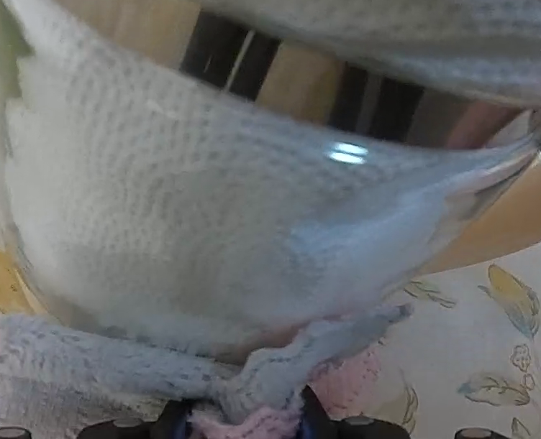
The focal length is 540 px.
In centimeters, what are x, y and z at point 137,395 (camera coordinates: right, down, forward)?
(-3.5, 4.6, 13.1)

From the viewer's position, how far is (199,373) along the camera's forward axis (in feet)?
0.421

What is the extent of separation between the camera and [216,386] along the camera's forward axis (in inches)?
4.98

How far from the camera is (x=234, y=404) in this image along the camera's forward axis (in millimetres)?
123

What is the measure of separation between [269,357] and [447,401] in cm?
12.7

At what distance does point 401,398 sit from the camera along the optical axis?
21.0 cm

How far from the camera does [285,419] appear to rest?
120mm

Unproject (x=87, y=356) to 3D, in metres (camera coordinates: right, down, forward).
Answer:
(-0.048, 0.035, 0.131)

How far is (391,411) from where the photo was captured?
8.10 inches

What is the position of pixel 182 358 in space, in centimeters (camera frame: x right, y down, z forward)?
(-2.2, 3.5, 13.0)

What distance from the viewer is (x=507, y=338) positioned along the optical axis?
249 mm

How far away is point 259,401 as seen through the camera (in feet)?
0.406

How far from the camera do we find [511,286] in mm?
270
